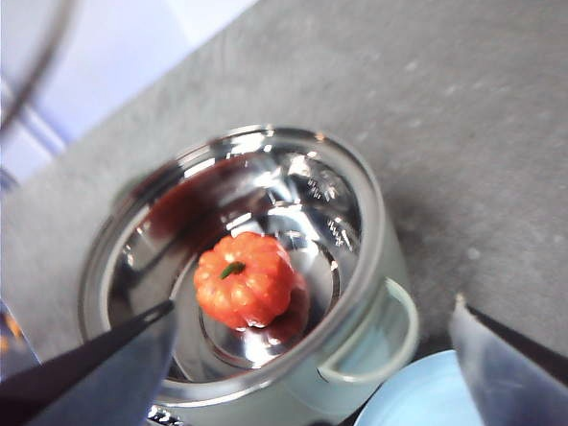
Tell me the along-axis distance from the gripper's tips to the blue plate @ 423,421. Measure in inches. roughly 5 inches
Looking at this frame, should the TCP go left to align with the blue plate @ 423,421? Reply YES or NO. NO
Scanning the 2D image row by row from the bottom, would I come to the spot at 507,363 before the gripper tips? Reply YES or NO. YES
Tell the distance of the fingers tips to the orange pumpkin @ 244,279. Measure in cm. roughly 20 centimetres
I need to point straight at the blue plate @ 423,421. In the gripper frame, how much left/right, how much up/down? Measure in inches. 3 inches to the right; 7 inches down
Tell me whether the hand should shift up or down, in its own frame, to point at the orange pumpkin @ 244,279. down
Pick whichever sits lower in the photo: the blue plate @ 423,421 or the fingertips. the blue plate @ 423,421
